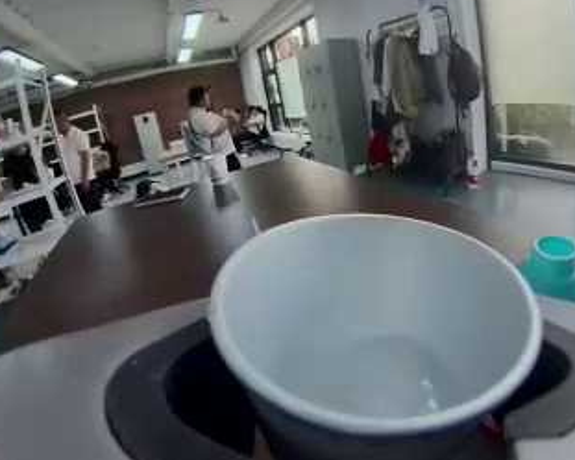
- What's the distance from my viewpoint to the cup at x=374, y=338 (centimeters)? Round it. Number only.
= 11
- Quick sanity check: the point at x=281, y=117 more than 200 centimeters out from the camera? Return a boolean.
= true
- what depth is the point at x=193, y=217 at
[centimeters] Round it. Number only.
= 68
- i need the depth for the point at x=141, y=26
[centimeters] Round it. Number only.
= 307
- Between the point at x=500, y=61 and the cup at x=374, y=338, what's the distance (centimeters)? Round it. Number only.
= 257
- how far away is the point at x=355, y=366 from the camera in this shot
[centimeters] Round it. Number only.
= 12
